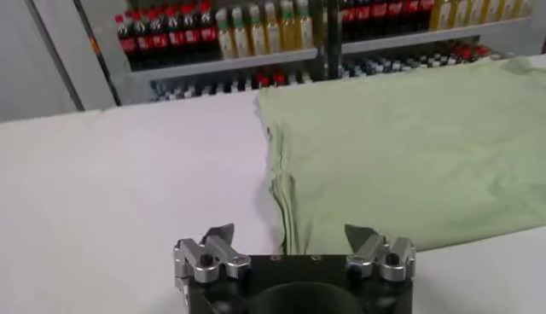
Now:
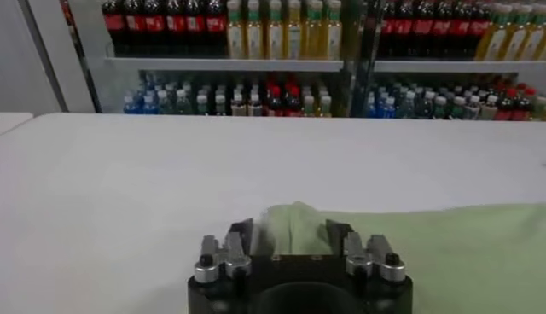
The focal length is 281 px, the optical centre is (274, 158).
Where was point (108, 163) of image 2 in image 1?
[158, 125]
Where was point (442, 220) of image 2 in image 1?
[340, 123]
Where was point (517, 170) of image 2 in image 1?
[396, 96]
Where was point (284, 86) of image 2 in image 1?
[272, 77]
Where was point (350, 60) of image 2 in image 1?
[321, 46]
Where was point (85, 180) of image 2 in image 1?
[148, 134]
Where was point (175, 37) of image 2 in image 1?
[177, 49]
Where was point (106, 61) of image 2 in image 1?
[125, 77]
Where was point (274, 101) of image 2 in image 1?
hidden
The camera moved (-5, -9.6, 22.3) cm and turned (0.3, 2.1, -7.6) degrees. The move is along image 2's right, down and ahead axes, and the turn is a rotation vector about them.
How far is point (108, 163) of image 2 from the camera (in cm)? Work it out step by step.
In image 1: (158, 125)
Lens distortion: small
With the camera's turn undone = (158, 125) rotated by (-0.3, -2.1, 7.6) degrees = (151, 110)
Disparity in y = 110 - 163 = -53 px
Pixels from centre = 110 - 158 = -48 px
Depth = (focal length * move down - pixels from centre * move ahead) / disparity = (281 * (-9.6) - (-48) * 22.3) / (-53) = (-2697.6 - (-1070.4)) / (-53) = -1627.2 / (-53) = 30.7 cm
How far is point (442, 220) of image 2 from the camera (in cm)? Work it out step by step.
In image 1: (340, 123)
Lens distortion: small
With the camera's turn undone = (340, 123) rotated by (-0.3, -2.1, 7.6) degrees = (333, 133)
Disparity in x = 333 - 442 = -109 px
Pixels from centre = 333 - 274 = 59 px
Depth = (focal length * move right - pixels from centre * move ahead) / disparity = (281 * (-5) - 59 * 22.3) / (-109) = (-1405 - 1315.7) / (-109) = -2720.7 / (-109) = 25.0 cm
